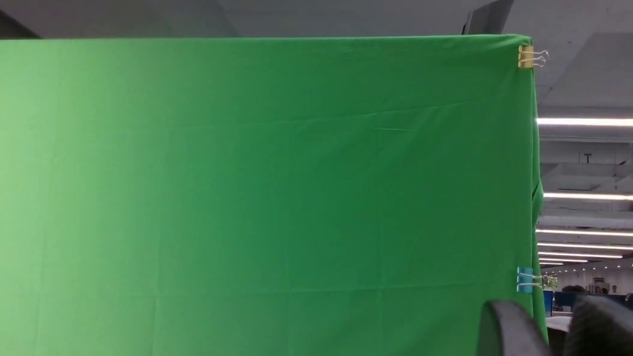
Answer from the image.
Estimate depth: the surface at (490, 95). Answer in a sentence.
The depth of the surface at (490, 95) is 818 mm.
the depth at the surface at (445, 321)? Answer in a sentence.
Relative to the camera, the surface at (445, 321) sits at a depth of 748 mm.
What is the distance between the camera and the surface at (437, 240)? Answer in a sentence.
From the look of it, the surface at (437, 240) is 776 mm from the camera.
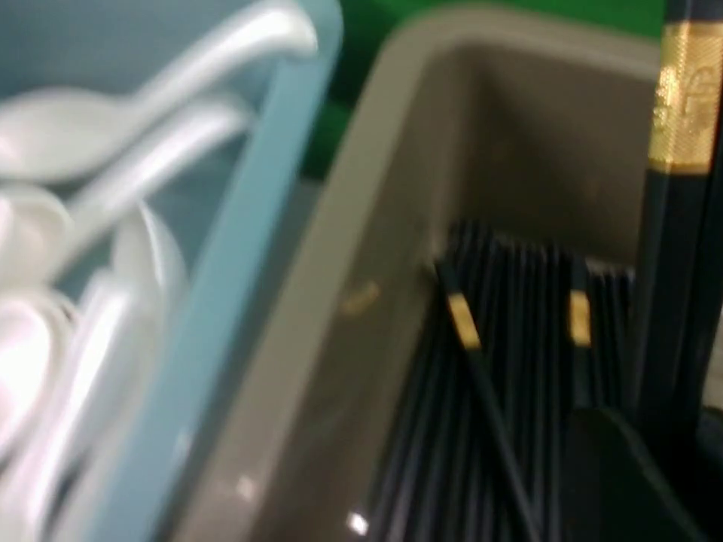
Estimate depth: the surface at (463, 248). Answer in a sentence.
The depth of the surface at (463, 248) is 279 mm.
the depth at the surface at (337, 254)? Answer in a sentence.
Relative to the camera, the surface at (337, 254) sits at a depth of 175 mm.
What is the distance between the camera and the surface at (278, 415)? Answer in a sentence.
From the look of it, the surface at (278, 415) is 159 mm from the camera.
